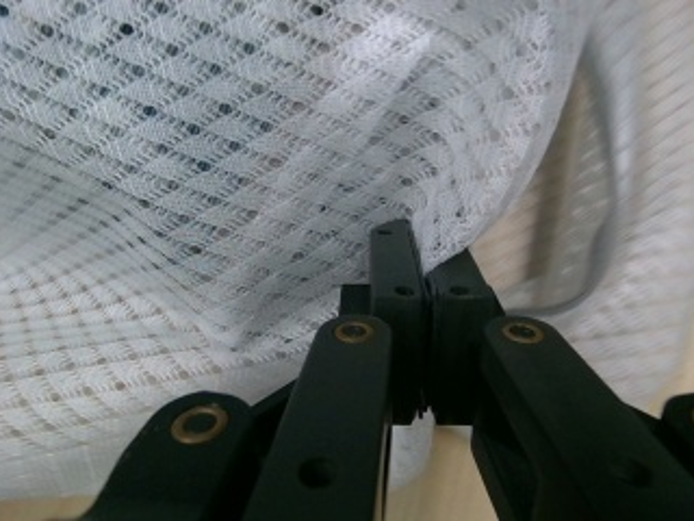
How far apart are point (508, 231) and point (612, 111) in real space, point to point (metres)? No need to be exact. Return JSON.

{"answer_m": 0.06}

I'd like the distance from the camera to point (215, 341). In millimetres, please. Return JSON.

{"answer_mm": 130}

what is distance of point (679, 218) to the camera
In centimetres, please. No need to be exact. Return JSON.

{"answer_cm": 14}

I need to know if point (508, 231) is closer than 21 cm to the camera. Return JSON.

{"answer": true}

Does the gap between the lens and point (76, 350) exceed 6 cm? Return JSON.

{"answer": true}

